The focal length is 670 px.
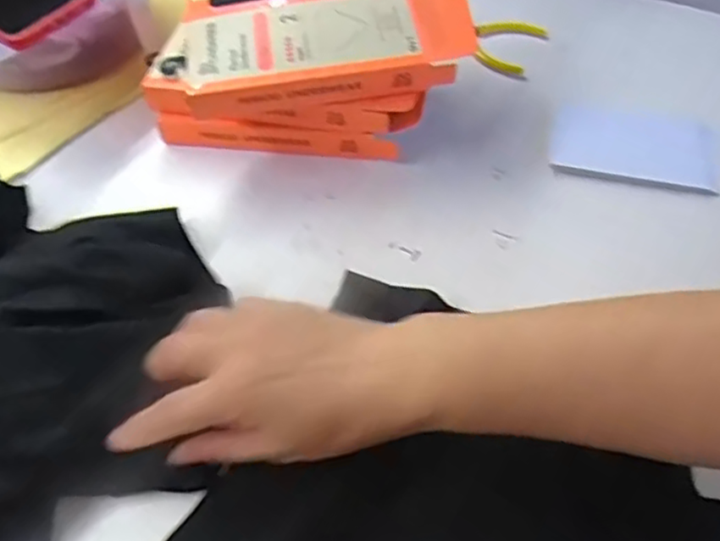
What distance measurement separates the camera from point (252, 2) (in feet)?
1.643

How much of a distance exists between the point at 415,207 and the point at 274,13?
0.602 feet

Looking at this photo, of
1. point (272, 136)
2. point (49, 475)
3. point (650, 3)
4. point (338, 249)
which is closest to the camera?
point (49, 475)

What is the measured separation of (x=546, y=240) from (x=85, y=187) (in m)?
0.346

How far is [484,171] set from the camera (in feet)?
1.672

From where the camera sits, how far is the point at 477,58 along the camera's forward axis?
58.4cm

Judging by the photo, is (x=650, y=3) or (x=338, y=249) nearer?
(x=338, y=249)

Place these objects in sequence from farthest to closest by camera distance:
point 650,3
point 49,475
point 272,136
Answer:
point 650,3, point 272,136, point 49,475

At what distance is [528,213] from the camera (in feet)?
1.584

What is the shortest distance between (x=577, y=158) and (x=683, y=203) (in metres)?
0.083

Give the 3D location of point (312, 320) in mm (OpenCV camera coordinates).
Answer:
(-24, 24, 341)

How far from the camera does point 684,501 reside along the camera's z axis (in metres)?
0.345

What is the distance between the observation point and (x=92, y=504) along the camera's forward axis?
0.362 metres

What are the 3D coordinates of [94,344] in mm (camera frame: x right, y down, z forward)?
(-150, 41, 382)

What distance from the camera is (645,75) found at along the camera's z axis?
0.718 meters

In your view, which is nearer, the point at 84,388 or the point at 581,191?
the point at 84,388

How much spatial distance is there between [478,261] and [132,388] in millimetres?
236

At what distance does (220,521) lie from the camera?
361mm

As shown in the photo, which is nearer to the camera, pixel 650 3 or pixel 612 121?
pixel 612 121

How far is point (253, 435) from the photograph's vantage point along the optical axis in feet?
1.097

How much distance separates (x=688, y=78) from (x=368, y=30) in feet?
1.308

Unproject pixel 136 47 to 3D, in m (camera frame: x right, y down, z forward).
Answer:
(-0.196, -0.196, 0.569)

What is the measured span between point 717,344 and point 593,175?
0.740 feet
